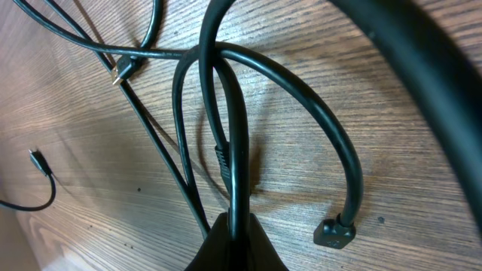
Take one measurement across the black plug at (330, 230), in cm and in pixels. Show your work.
Real size ~ 1.6 cm
Opposite edges: (320, 223), (347, 243)
Size in pixels = sqrt((347 - 320)**2 + (243 - 223)**2) = 34 px
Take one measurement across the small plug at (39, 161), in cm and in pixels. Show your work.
Real size ~ 5.0 cm
Opposite edges: (32, 150), (48, 175)
Size in pixels = sqrt((48 - 32)**2 + (175 - 150)**2) = 30 px
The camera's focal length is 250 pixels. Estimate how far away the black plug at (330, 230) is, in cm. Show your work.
Depth = focal length * real size / size in pixels = 250 * 1.6 / 34 = 11.8 cm
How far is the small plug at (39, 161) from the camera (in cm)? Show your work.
Depth = focal length * real size / size in pixels = 250 * 5.0 / 30 = 41.7 cm
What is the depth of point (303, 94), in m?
0.081
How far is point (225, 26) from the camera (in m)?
0.130
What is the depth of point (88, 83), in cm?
23.2
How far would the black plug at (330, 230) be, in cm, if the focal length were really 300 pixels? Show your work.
Depth = focal length * real size / size in pixels = 300 * 1.6 / 34 = 14.1 cm
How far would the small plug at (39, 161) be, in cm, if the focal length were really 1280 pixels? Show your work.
Depth = focal length * real size / size in pixels = 1280 * 5.0 / 30 = 213.3 cm
